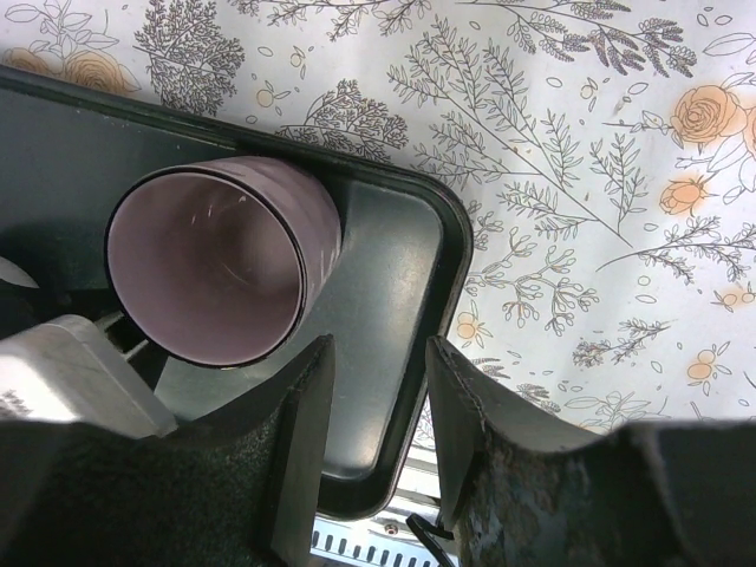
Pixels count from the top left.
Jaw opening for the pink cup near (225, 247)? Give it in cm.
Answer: 10.8cm
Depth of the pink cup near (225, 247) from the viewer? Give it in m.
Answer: 0.261m
